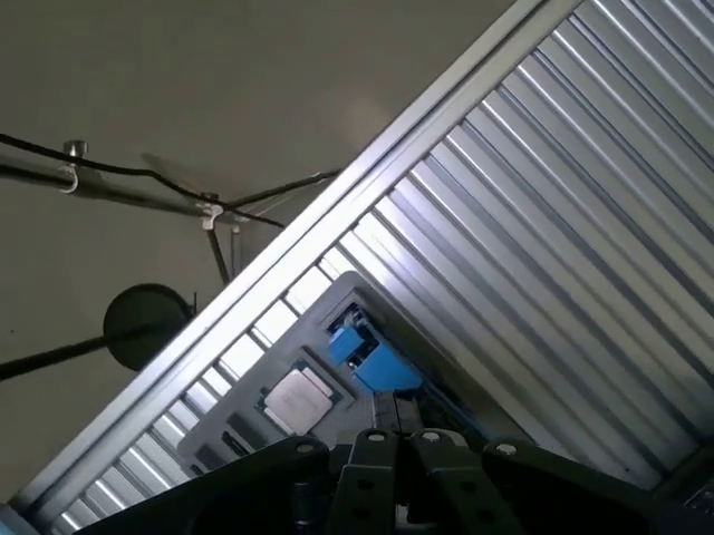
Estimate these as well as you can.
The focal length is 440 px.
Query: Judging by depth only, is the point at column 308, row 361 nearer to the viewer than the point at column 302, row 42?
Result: yes
